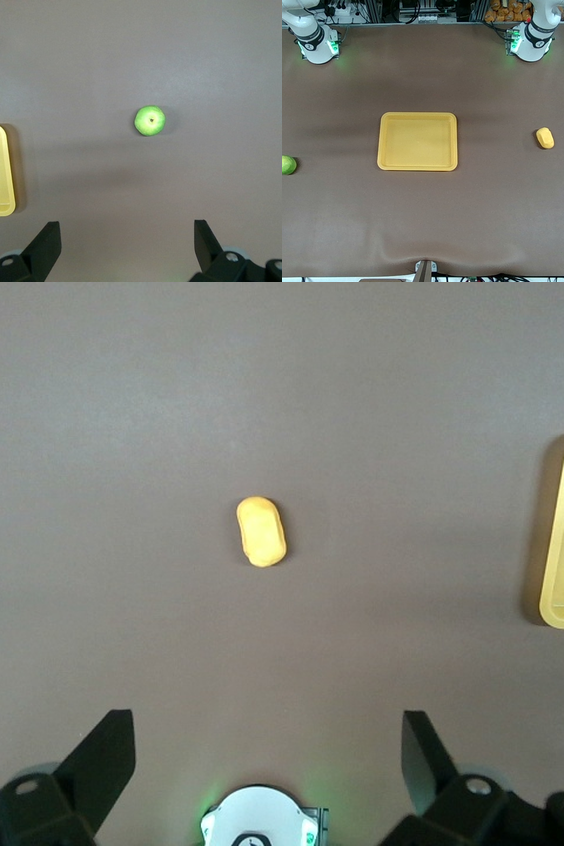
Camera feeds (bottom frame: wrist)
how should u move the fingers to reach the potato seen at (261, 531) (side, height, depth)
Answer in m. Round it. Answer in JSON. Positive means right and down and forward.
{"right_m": -0.04, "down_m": -0.07, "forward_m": 0.42}
